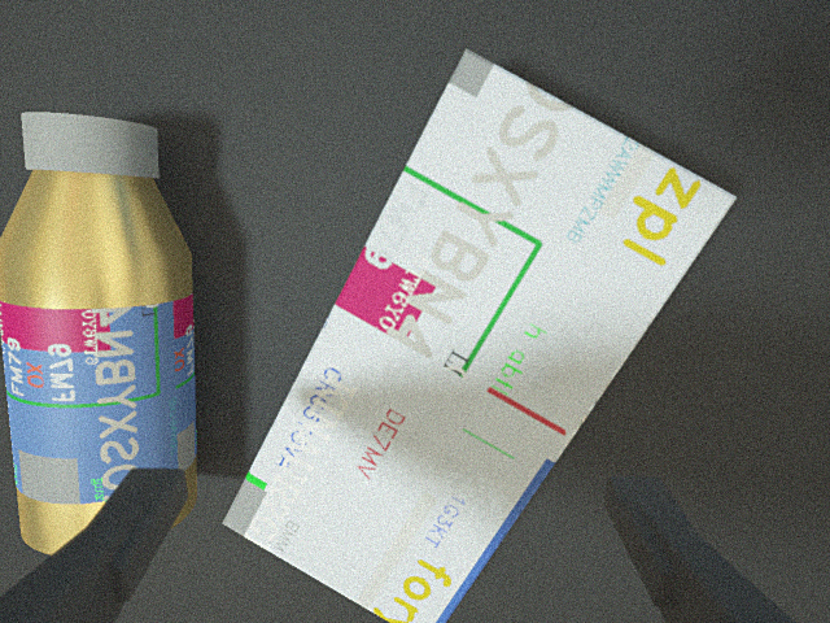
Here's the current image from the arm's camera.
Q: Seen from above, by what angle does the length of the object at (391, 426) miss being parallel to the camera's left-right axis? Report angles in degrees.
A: 61°
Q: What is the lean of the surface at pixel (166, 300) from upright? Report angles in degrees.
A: 12°
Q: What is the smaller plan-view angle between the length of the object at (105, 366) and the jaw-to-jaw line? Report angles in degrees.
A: 88°
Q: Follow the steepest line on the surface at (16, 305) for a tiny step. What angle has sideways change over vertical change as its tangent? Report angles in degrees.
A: 77°
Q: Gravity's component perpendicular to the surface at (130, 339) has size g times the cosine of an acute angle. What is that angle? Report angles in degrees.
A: 52°
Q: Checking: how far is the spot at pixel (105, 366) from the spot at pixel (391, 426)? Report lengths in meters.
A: 0.072 m
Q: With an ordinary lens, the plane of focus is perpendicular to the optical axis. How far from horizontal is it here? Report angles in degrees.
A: 14°
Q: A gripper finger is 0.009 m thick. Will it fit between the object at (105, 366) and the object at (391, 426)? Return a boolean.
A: True
